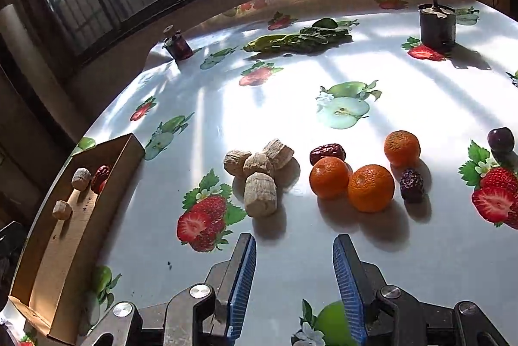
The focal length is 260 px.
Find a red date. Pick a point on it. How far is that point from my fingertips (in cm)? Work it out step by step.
Where the fingertips would meet: at (294, 244), depth ≈ 12.9 cm
Red date: at (333, 149), depth ≈ 22.8 cm
Forward = object depth − fingertip depth = 22.8 − 12.9 = 9.9 cm
Right of the fingertips ≈ 3.5 cm
Down from the fingertips ≈ -5.6 cm
Total distance = √(forward² + right² + down²) = √(9.9² + 3.5² + (-5.6)²) = 11.9 cm
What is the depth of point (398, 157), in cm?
20.2
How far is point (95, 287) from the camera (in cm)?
21.7
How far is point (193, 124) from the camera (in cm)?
36.0
